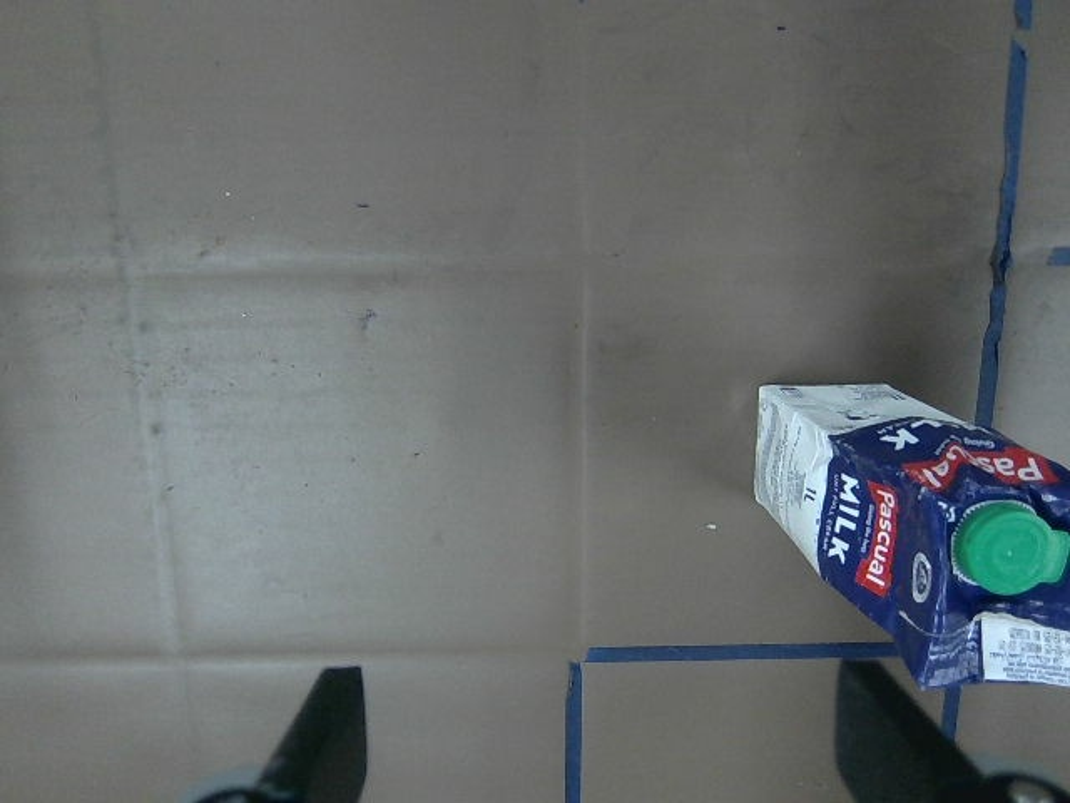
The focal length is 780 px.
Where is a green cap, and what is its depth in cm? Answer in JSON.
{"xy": [1005, 547], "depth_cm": 26.2}
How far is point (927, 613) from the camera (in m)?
0.271
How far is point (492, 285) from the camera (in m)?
0.429
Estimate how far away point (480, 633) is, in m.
0.470
